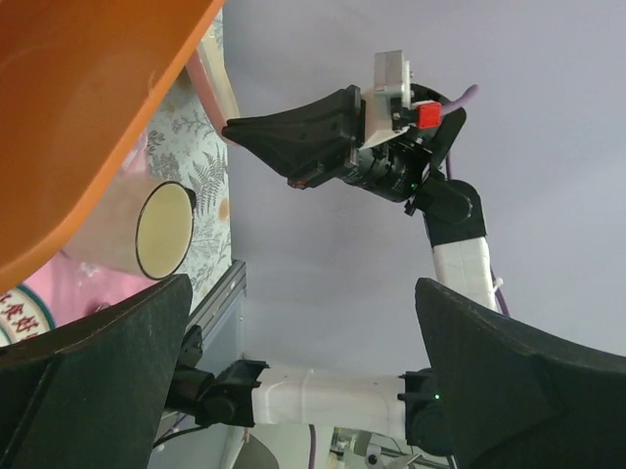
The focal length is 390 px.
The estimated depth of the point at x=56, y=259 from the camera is 12.7 in.
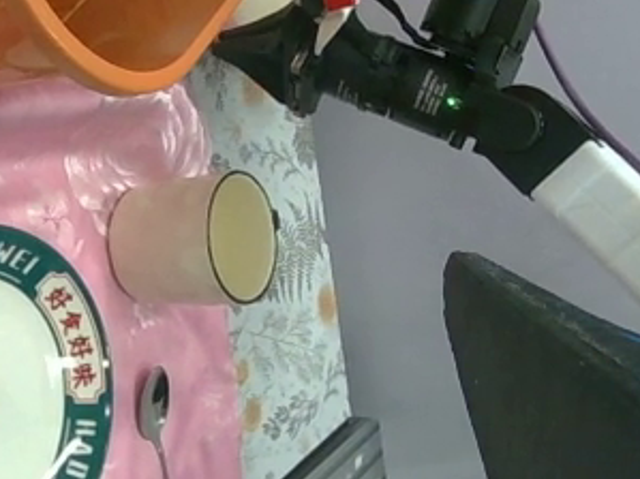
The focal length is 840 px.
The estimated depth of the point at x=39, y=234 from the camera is 19.3 in.
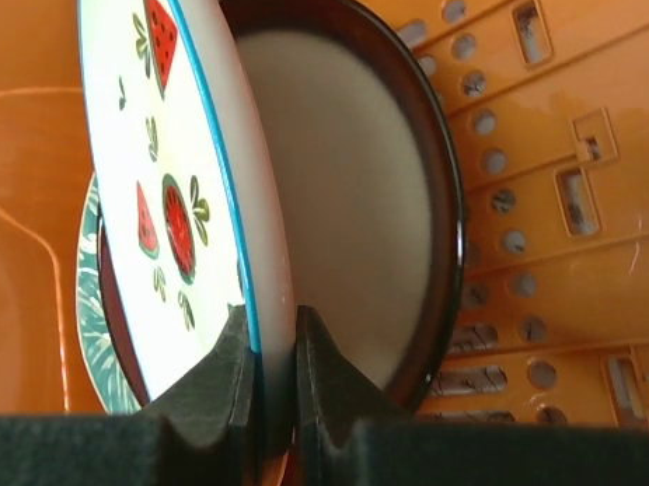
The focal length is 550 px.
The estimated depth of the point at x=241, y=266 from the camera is 4.0 in.
